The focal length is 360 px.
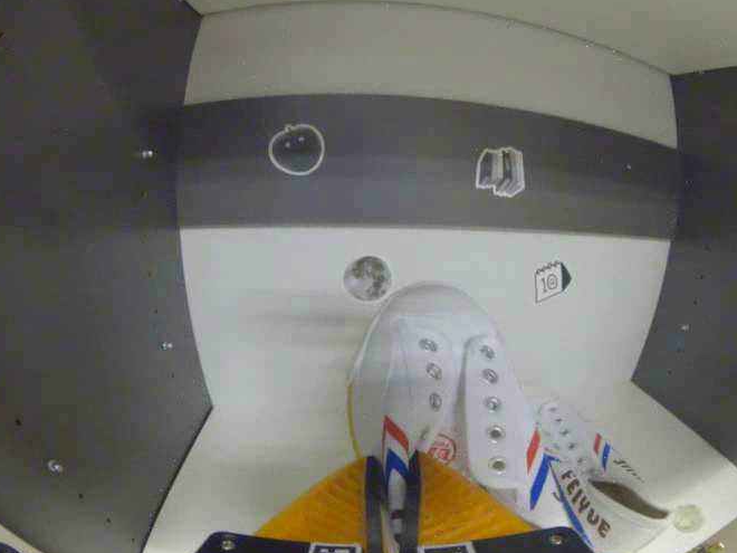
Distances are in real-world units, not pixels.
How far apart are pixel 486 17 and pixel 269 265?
11.09 inches

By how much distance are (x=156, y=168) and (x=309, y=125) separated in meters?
0.11

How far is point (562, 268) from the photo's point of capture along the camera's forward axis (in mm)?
272

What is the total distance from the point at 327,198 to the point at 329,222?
2.0cm

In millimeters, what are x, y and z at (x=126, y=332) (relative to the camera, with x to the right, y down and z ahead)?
(-147, 38, 178)

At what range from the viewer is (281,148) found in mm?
231

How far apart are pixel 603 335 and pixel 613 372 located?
74mm

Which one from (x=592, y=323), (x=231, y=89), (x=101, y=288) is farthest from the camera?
(x=592, y=323)

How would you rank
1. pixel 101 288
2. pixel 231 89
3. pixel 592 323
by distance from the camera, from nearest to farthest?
pixel 101 288 → pixel 231 89 → pixel 592 323

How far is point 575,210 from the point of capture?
0.25 m

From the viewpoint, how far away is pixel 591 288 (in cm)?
28.0

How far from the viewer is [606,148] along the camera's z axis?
0.24 meters

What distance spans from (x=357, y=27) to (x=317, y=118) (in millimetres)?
89

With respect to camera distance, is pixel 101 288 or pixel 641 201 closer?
pixel 101 288

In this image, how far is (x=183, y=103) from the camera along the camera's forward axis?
8.34 inches

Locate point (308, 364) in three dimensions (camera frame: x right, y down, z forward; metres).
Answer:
(-0.052, 0.086, 0.295)

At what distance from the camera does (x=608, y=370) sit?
0.32 meters

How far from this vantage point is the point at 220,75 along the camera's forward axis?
207 millimetres

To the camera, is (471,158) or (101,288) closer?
(101,288)

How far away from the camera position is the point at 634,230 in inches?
10.41

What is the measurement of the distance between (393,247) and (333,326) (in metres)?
0.09

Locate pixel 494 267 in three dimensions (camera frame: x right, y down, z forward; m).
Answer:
(0.099, -0.008, 0.269)

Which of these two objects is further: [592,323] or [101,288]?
[592,323]
